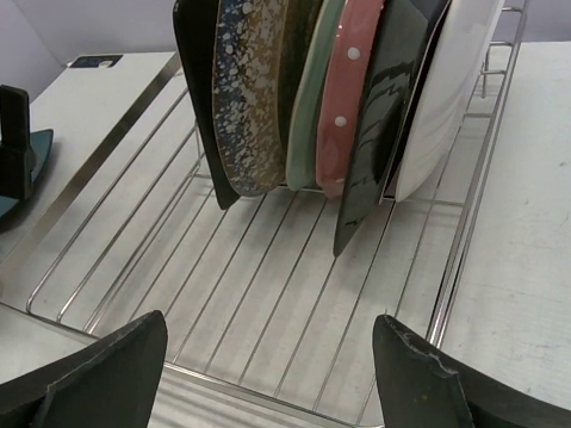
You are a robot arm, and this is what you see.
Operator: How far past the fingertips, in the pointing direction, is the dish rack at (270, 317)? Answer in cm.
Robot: 13.1 centimetres
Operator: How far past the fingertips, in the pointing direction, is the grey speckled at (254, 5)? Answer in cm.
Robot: 17.6 centimetres
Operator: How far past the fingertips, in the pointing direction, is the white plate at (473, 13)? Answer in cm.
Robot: 17.9 centimetres
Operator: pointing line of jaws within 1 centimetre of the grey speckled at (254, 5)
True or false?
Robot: false
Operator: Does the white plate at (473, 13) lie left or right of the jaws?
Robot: right
